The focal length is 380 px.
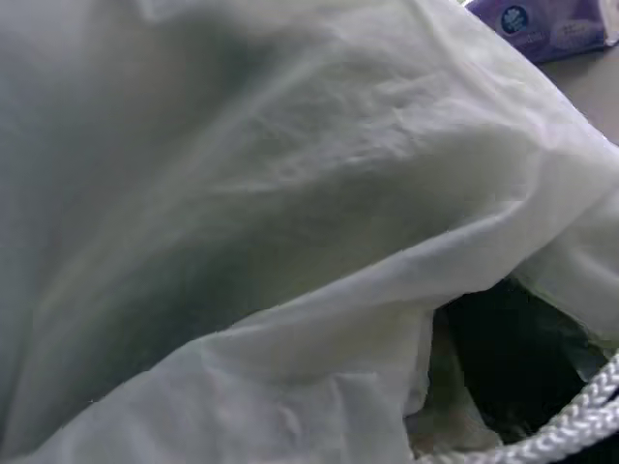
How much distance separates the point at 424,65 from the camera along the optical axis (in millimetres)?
84

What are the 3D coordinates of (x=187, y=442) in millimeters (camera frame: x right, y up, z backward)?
(-19, -36, -64)

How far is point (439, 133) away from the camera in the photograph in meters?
0.077

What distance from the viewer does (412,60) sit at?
0.085m

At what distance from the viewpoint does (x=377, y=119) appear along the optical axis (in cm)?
8.0

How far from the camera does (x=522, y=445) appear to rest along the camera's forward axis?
0.081 metres

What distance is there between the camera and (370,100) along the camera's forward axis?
0.270 feet

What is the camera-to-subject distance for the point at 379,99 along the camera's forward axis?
0.082 metres

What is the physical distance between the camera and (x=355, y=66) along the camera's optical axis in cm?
8.9

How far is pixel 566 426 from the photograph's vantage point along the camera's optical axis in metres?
0.065
